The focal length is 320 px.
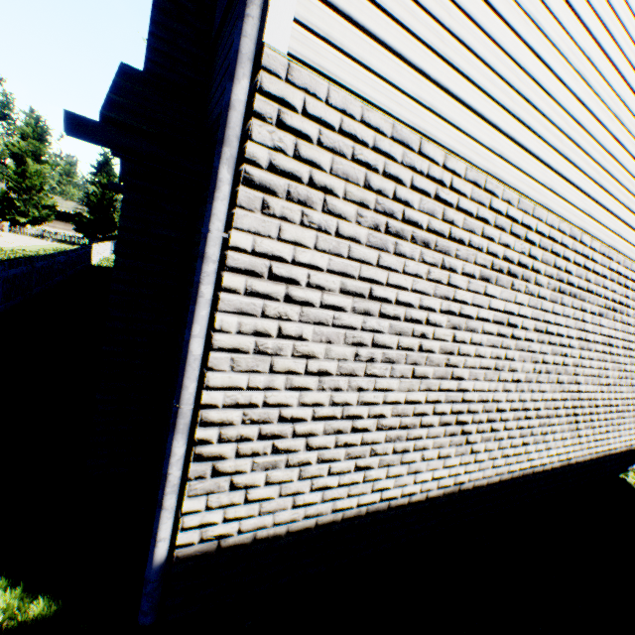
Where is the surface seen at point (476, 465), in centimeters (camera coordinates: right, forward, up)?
(175, 348, -163)

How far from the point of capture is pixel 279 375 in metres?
2.07

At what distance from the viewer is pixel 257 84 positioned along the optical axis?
1657mm

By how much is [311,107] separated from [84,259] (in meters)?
21.2

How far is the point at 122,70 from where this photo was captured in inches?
115

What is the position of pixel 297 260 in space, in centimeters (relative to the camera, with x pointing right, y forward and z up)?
(-13, 196, 35)

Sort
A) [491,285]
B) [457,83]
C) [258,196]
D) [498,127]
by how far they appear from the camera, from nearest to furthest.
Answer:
[258,196] < [457,83] < [498,127] < [491,285]

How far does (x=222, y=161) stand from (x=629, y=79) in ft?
14.4

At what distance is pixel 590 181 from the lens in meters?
3.36

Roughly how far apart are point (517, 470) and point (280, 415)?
11.6 ft

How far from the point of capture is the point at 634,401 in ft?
18.2

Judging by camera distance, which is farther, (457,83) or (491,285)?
(491,285)

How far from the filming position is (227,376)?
74.9 inches

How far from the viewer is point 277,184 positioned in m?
1.80

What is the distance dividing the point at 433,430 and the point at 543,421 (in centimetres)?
208

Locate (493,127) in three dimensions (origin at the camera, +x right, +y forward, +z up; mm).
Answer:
(1393, 2512, 1503)

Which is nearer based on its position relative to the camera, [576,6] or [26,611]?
[26,611]

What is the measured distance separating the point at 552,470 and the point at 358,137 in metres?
5.14

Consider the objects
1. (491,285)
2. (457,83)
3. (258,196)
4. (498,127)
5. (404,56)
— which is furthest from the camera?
(491,285)

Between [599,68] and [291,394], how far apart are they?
4.15m

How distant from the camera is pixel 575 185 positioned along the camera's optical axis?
128 inches

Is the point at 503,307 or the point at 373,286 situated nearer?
the point at 373,286

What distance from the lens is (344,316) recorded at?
2215mm
